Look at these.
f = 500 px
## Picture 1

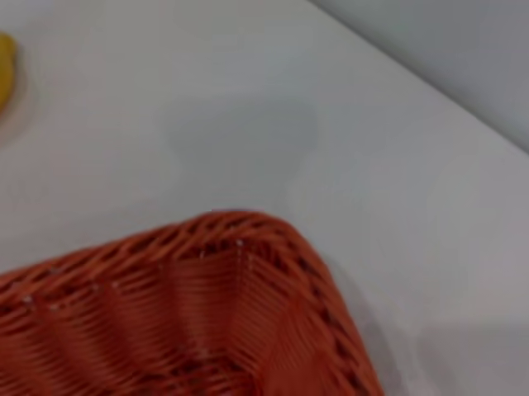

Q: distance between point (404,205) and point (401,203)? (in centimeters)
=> 0.2 centimetres
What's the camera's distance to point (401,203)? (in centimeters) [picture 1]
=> 32.2 centimetres
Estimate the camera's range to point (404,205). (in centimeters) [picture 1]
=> 32.2 centimetres
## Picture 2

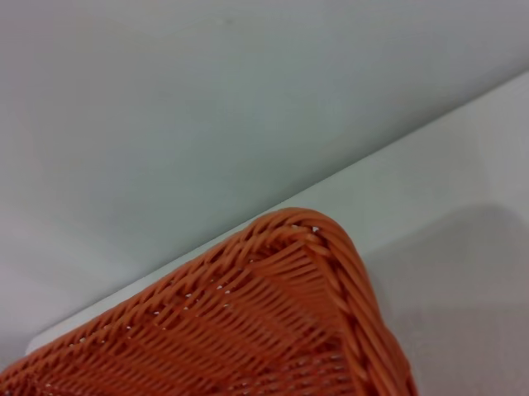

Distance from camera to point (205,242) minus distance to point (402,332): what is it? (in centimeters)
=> 20.1 centimetres
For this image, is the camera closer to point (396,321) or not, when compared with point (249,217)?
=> yes
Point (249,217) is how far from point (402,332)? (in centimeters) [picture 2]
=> 21.3 centimetres
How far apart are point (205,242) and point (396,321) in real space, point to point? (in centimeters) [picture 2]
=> 24.8 centimetres
